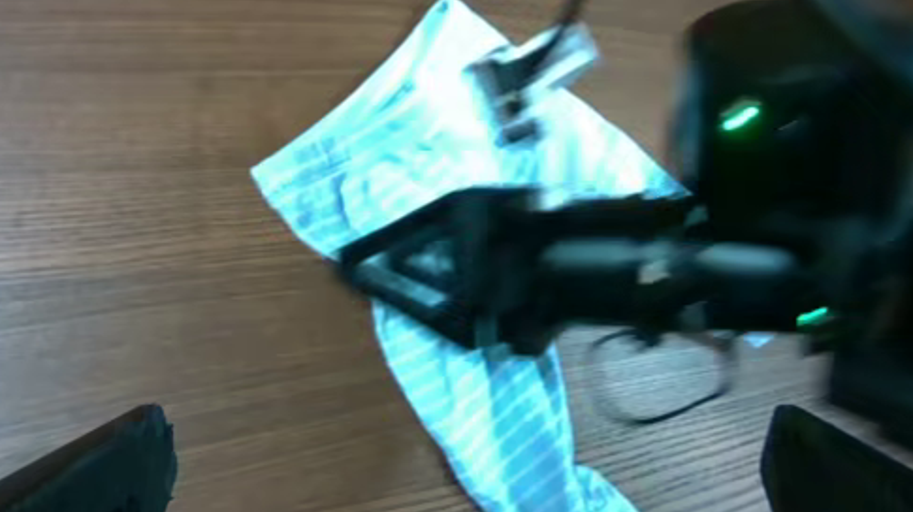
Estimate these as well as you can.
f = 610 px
Only counting the approach direction, the cloth near x=403, y=145 is forward of the fingertip plane by 10.3 in.
The sideways correction needed to align the end effector with the cloth near x=403, y=145 is 1.6 in to the left.
